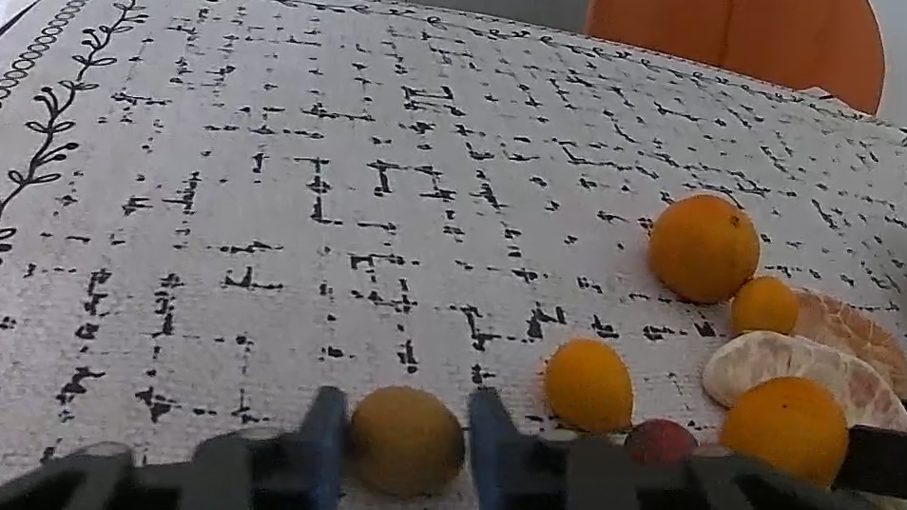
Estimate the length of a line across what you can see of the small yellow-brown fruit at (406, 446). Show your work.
Physical span ≈ 2.6 cm
Opposite edges: (405, 500), (409, 386)
Apparent span = √((409 − 405)² + (500 − 386)²) = 114 px
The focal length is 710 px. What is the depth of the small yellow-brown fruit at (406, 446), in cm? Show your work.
Depth = focal length × physical span / apparent span = 710 × 2.6 / 114 = 16.2 cm
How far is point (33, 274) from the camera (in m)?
0.185
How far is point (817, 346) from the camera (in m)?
0.211
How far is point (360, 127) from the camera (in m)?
0.296
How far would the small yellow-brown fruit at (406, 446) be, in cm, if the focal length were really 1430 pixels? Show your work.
Depth = focal length × physical span / apparent span = 1430 × 2.6 / 114 = 32.6 cm
